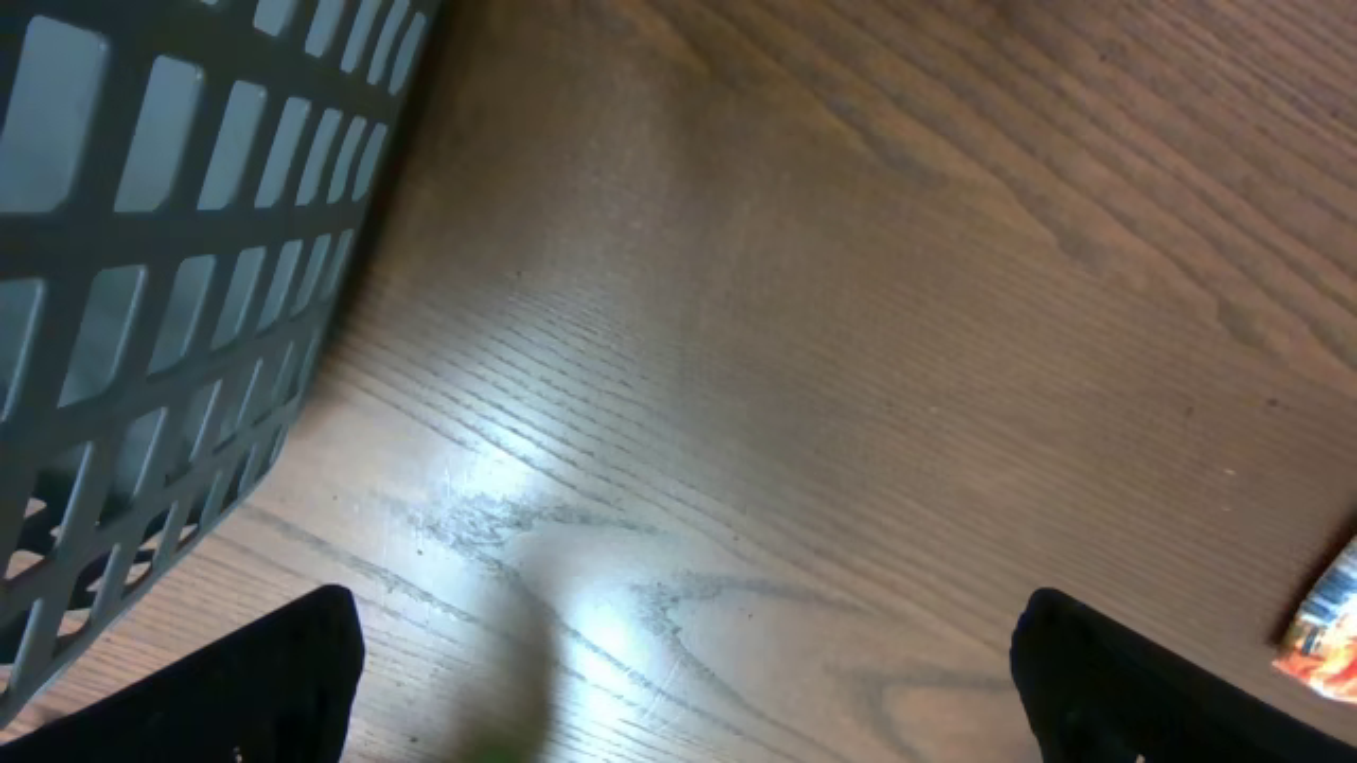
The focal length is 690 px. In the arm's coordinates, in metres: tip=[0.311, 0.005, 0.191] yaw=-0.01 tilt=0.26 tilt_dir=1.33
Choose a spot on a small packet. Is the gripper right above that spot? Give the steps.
Small packet: pixel (1317, 658)
Spot straight below the gripper: (651, 366)
Offset right in the picture ≈ 0.325 m
Offset up in the picture ≈ -0.144 m
Picture right, in the arm's axes = (cos(yaw), sin(yaw)) = (cos(-0.01), sin(-0.01)) = (1.000, -0.010)
Picture up, in the arm's axes = (-sin(yaw), cos(yaw)) = (0.010, 1.000)
Move = offset right × picture right + offset up × picture up = 0.325 × (1.000, -0.010) + (-0.144) × (0.010, 1.000) = (0.324, -0.147) m
Goal = tip + move = (0.311, 0.005) + (0.324, -0.147) = (0.635, -0.142) m
Length of the move = √(0.324² + (-0.147)²) = 0.356 m
Lined up (within 0.02 m)? 0.356 ≥ 0.02, so no
